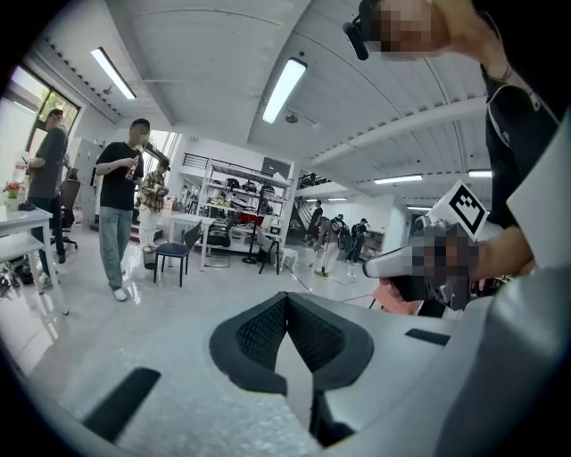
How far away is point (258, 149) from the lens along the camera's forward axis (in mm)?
3250

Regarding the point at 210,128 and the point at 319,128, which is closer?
the point at 319,128

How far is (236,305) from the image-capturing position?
4.449 ft

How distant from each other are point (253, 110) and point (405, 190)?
16.765 ft

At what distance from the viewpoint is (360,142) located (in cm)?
210.8

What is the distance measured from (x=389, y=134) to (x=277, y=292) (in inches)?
119.79

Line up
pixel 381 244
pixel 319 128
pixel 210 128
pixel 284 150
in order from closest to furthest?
pixel 319 128
pixel 210 128
pixel 284 150
pixel 381 244

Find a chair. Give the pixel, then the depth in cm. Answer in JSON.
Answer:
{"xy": [174, 253], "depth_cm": 127.3}

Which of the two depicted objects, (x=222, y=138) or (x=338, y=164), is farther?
(x=338, y=164)

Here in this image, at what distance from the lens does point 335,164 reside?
3563 mm

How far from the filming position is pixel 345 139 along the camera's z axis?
2378 millimetres

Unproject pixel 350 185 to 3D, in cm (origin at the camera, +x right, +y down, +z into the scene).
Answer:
(236.3, -154.7, 452.6)

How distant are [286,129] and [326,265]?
3.020 meters

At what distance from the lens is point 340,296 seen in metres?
2.010

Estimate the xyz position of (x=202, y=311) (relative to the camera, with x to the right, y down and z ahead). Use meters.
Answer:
(-0.821, 0.835, 1.081)

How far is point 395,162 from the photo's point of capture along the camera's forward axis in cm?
246.2

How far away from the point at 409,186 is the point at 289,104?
14.020 ft

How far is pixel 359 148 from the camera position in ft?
8.237
